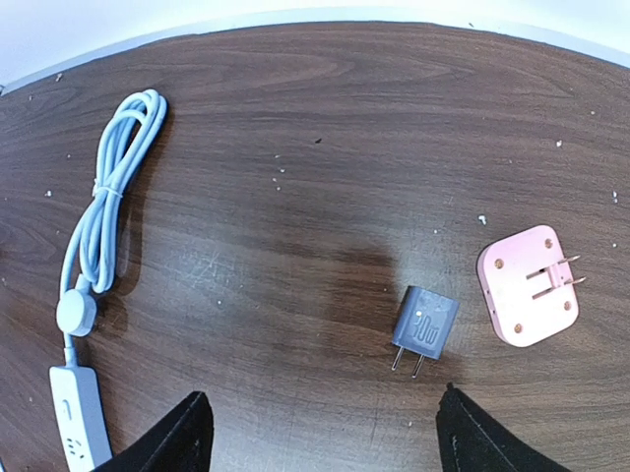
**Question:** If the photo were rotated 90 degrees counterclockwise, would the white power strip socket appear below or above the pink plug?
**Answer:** below

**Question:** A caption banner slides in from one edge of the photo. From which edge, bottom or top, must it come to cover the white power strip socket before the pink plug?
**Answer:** bottom

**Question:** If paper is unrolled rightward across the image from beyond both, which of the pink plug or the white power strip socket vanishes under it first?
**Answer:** the white power strip socket

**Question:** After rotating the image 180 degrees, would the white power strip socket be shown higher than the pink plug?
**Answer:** yes

